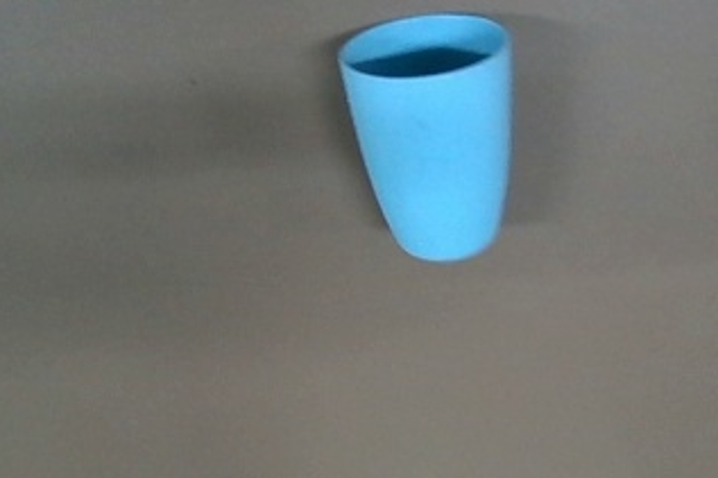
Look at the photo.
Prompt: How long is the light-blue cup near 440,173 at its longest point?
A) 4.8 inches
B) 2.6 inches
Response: A

